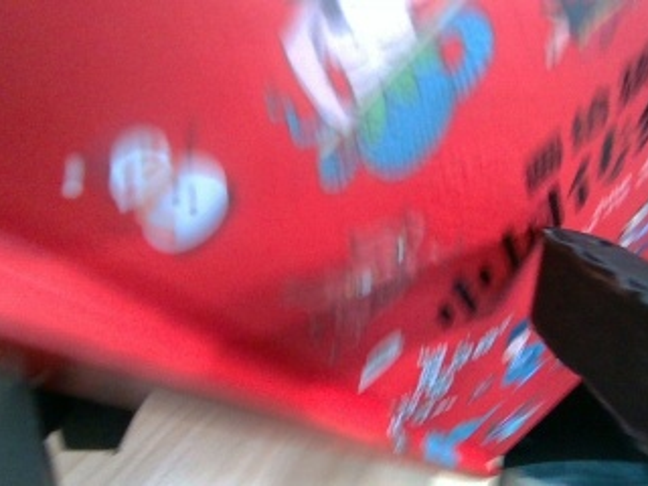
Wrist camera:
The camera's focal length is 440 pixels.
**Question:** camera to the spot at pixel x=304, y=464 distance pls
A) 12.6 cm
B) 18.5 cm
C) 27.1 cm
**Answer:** B

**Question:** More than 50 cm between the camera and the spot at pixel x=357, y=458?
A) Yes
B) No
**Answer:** B

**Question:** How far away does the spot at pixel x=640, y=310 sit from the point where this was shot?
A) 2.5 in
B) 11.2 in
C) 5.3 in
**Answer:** A

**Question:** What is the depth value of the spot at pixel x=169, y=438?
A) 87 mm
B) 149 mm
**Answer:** B

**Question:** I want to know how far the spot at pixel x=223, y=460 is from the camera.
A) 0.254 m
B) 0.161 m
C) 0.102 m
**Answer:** B

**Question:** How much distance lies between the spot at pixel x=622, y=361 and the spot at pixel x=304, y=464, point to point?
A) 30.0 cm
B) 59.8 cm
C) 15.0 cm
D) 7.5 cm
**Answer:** C

